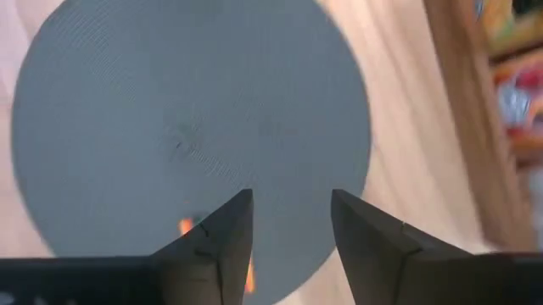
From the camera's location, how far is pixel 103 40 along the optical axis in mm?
278

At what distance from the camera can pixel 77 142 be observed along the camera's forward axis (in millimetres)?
286

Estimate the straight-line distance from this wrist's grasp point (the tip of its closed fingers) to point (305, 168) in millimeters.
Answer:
150

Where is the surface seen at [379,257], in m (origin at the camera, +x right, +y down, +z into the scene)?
(0.029, 0.027, 0.071)

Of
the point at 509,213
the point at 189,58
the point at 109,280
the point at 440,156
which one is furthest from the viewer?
the point at 189,58

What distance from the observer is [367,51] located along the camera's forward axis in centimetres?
25.0

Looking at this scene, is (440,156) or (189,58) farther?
(189,58)

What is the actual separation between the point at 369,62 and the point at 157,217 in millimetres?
254

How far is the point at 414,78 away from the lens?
0.24 meters

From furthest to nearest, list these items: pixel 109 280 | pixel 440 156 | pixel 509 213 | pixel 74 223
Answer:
pixel 74 223, pixel 440 156, pixel 509 213, pixel 109 280

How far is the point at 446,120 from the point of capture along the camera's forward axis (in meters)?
0.24

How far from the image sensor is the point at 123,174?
0.921 feet

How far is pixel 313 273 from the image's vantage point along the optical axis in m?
0.26

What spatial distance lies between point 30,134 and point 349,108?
1.093ft

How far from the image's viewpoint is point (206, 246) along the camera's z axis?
0.06 m

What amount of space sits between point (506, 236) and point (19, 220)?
0.47 m

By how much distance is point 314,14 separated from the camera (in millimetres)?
253

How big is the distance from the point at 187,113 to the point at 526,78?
28.0cm

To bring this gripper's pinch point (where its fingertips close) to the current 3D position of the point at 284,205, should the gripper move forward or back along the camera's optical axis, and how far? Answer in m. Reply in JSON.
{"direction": "forward", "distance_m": 0.151}

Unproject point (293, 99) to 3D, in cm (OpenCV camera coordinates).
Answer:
(2.3, -5.1, 25.7)

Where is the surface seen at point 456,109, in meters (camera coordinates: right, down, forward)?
(0.161, -0.038, 0.233)

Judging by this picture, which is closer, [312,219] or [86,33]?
[312,219]

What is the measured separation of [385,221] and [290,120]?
18.9 centimetres

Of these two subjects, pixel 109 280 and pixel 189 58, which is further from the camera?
pixel 189 58

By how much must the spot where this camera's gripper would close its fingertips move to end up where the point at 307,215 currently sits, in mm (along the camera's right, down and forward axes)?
(25, 39, 148)

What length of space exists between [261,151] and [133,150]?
0.434ft

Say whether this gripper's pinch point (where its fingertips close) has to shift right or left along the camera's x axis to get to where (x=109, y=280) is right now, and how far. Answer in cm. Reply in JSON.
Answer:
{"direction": "left", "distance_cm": 3.1}
